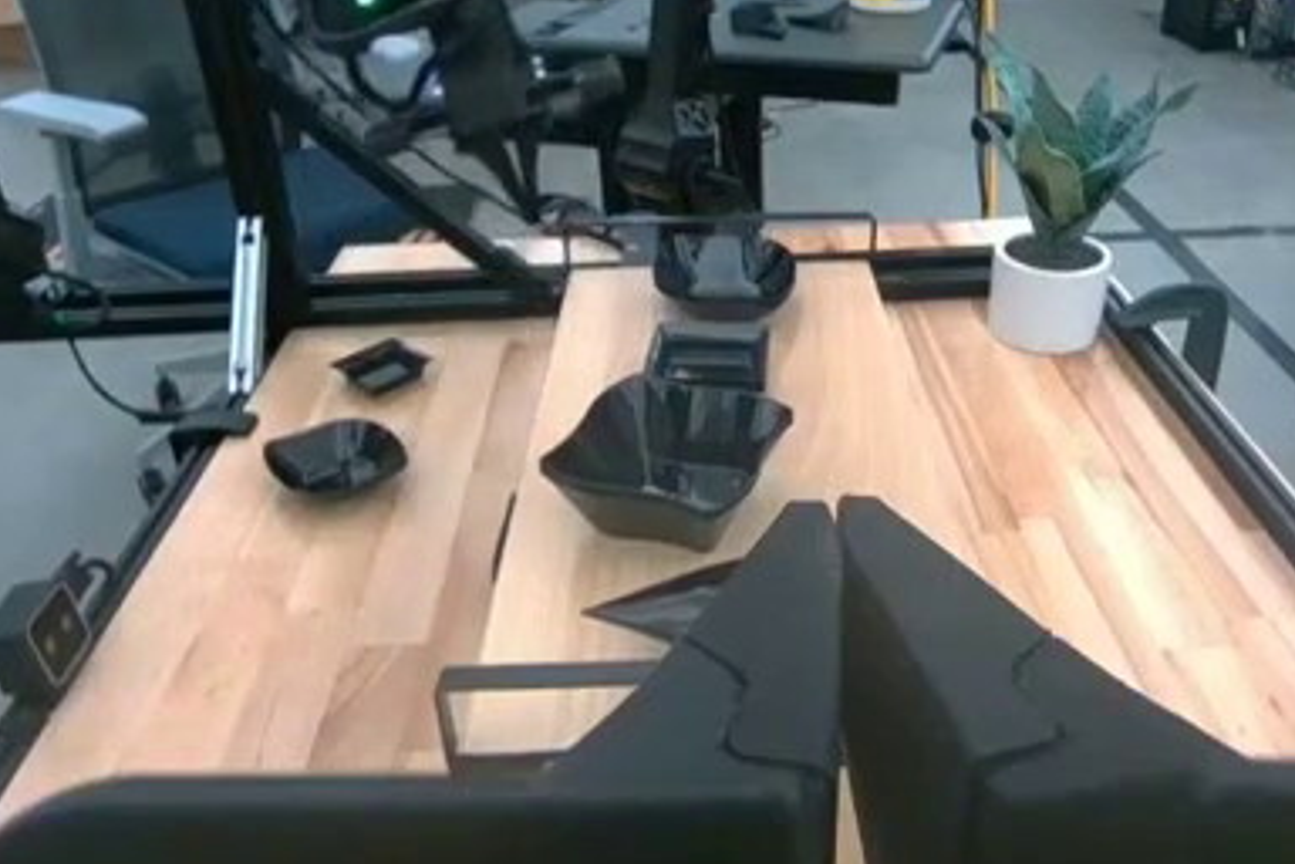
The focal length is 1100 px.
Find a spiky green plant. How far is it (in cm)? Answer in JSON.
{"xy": [1074, 153], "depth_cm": 82.6}
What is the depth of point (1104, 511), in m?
0.724
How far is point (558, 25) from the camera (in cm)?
144.3
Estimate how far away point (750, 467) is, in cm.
46.5
